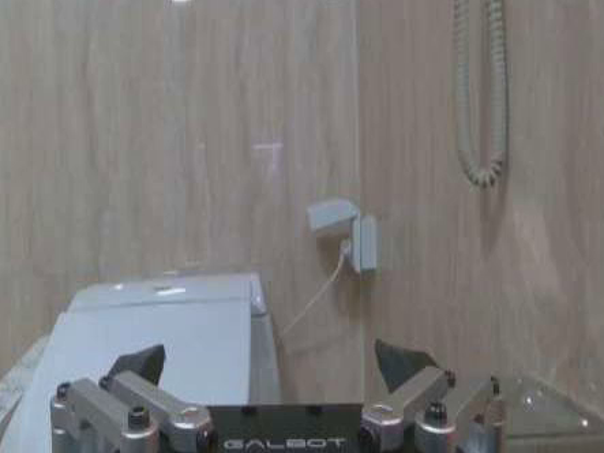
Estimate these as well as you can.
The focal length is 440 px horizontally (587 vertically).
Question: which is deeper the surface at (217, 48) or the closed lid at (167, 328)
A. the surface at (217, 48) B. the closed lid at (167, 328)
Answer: A. the surface at (217, 48)

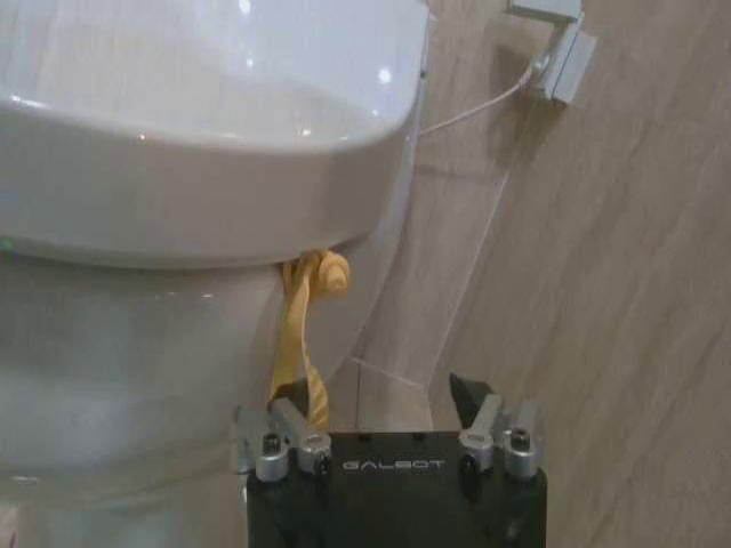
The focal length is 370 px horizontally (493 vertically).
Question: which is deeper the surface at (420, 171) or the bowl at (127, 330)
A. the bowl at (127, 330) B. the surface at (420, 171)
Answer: B. the surface at (420, 171)

